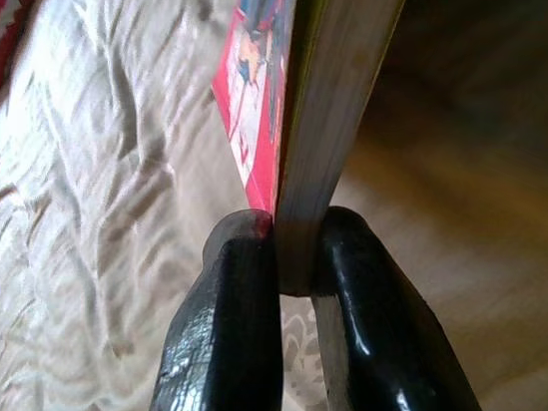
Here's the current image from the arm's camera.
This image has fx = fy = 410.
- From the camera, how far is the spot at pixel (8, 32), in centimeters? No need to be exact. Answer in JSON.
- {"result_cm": 88}
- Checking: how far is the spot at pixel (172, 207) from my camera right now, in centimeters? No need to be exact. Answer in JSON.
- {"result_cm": 28}
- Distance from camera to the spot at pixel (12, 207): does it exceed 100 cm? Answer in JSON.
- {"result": false}
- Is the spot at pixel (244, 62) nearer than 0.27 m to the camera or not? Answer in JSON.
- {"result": true}
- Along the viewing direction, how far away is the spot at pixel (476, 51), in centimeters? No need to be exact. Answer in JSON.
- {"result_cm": 13}
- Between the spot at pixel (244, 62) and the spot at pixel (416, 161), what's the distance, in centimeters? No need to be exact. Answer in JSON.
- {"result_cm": 10}
